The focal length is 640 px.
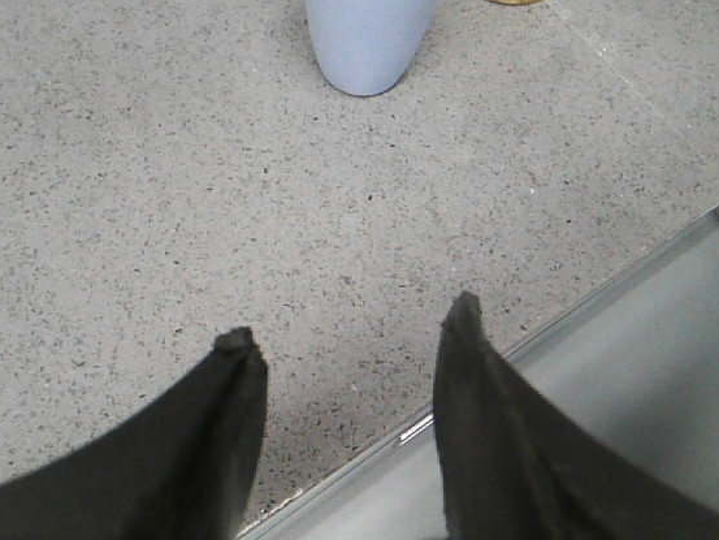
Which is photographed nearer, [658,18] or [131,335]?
[131,335]

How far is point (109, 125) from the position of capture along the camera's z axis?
0.371 meters

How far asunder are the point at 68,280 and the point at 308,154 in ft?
0.480

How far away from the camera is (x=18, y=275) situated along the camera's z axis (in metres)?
0.331

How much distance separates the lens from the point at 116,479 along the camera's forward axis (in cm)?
7.2

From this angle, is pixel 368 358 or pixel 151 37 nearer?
pixel 368 358

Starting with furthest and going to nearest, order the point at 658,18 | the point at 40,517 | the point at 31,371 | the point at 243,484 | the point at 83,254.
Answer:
1. the point at 658,18
2. the point at 83,254
3. the point at 31,371
4. the point at 243,484
5. the point at 40,517

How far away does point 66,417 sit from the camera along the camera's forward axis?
307 mm

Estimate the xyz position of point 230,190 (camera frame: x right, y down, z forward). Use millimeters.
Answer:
(-73, -45, 359)

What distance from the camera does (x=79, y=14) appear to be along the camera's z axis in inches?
15.80

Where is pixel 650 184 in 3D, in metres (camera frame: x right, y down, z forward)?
(0.175, -0.052, 0.381)

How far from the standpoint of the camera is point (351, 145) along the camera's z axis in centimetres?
37.7

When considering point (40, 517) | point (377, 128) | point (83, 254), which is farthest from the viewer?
point (377, 128)

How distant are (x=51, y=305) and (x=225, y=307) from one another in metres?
0.086

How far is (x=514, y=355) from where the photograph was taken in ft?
1.113

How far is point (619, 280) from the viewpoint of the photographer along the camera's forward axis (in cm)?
36.3

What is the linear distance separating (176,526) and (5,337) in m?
0.287

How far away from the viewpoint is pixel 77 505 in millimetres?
66

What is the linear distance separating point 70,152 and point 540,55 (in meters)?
0.298

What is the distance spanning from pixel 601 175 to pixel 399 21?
156 millimetres

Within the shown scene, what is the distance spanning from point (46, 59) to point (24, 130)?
2.08 inches

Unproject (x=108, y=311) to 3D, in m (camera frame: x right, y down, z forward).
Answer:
(-0.127, 0.021, 0.328)

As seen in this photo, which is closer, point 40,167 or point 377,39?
point 377,39
